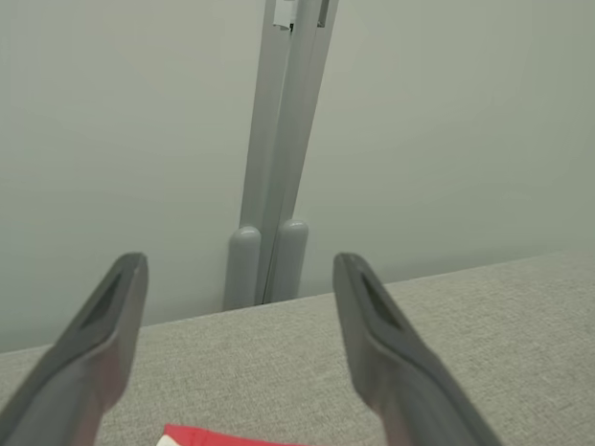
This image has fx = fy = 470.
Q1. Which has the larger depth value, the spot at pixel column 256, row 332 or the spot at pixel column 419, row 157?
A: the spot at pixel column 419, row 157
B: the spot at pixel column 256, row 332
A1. A

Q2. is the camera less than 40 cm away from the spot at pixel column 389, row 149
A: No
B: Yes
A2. A

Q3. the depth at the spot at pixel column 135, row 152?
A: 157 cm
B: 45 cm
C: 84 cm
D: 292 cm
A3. B

